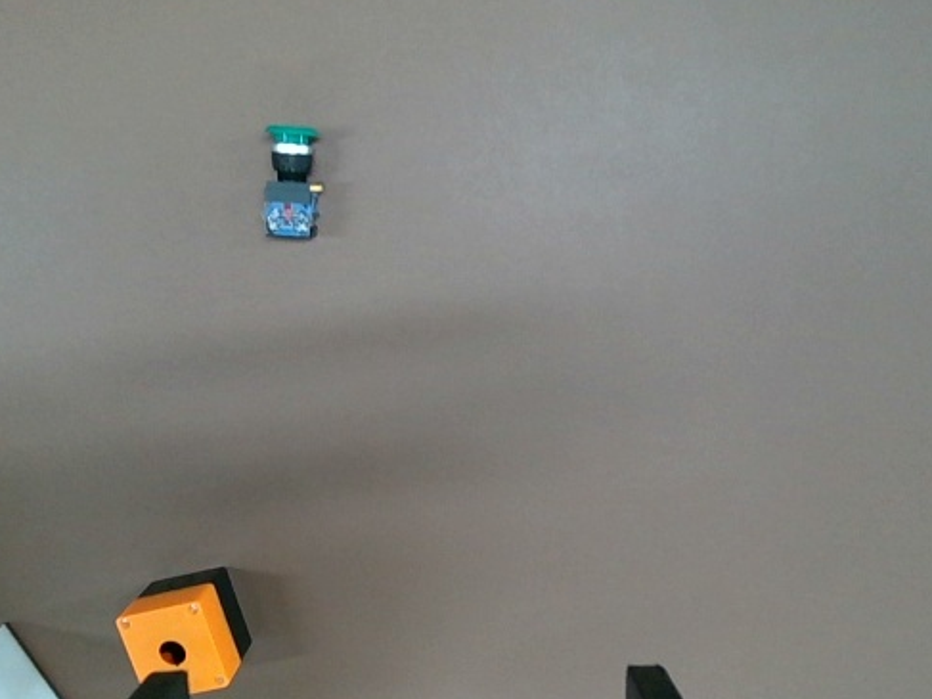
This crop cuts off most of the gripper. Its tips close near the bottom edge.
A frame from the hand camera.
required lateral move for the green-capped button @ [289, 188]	left
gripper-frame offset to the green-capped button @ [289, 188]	10.8 cm left, 17.6 cm up, 39.7 cm forward
